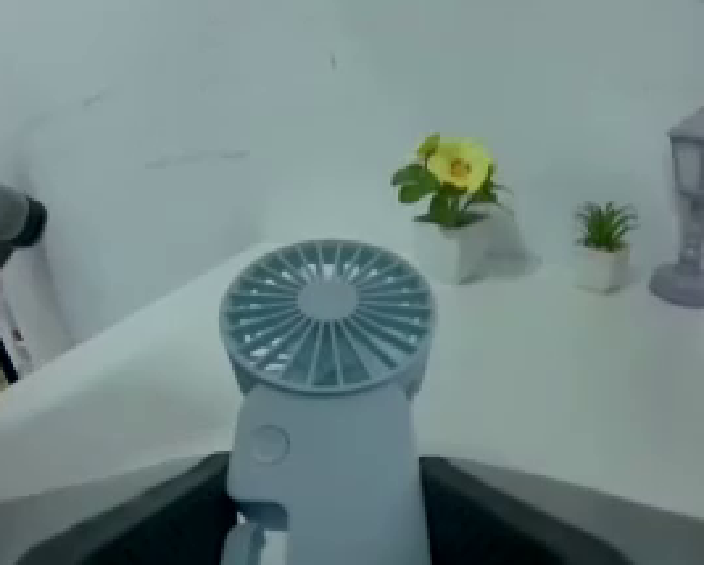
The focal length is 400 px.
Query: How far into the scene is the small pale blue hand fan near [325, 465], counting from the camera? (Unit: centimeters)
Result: 9.8 cm.
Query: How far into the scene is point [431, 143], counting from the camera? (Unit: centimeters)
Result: 36.7 cm.
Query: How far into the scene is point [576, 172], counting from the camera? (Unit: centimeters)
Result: 40.8 cm.
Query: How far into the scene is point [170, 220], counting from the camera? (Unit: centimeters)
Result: 70.0 cm.
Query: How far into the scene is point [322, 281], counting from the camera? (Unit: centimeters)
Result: 12.0 cm.
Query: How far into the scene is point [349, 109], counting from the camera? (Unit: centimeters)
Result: 48.5 cm.
